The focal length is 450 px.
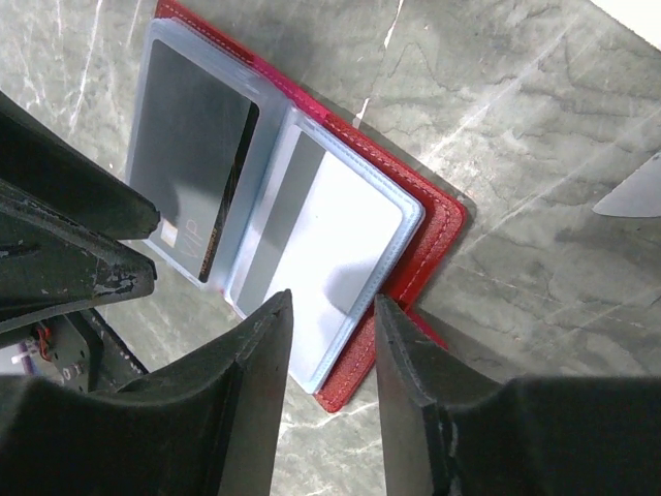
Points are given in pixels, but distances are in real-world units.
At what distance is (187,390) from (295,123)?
106mm

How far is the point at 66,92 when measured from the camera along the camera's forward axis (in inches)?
10.78

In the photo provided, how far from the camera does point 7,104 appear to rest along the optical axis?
0.160 m

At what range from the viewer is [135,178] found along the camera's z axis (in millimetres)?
208

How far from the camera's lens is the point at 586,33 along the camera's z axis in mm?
103

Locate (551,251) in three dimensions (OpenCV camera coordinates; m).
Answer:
(0.060, 0.001, 0.119)

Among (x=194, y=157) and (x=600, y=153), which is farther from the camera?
(x=194, y=157)

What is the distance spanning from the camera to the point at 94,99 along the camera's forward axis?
25.5cm

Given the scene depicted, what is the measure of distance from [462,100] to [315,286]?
0.265ft

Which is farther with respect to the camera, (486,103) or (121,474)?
(486,103)

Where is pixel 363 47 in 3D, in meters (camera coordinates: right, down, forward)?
(0.010, -0.064, 0.141)

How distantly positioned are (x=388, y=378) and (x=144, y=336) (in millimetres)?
247

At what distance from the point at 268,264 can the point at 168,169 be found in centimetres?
5.9

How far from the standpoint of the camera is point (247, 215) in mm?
180

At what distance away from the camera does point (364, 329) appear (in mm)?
159

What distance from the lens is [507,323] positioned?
0.132 meters

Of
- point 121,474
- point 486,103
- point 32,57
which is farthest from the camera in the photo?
point 32,57

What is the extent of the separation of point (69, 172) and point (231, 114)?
0.066 meters

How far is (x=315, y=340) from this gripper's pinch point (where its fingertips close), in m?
0.028

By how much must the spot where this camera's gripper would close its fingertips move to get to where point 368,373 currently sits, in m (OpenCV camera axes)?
(0.014, 0.030, 0.022)

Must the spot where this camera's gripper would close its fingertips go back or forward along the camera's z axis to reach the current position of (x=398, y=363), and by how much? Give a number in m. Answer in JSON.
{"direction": "back", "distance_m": 0.063}

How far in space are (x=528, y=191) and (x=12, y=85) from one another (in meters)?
0.357

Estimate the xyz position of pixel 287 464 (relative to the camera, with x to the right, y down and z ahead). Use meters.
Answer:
(-0.021, 0.106, 0.221)

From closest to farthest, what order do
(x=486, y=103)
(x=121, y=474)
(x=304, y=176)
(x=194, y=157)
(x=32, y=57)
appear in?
1. (x=121, y=474)
2. (x=486, y=103)
3. (x=304, y=176)
4. (x=194, y=157)
5. (x=32, y=57)

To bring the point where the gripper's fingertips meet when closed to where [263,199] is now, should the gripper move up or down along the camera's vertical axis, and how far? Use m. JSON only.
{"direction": "up", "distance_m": 0.036}

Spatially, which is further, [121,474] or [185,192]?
[185,192]

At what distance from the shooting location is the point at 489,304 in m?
0.134
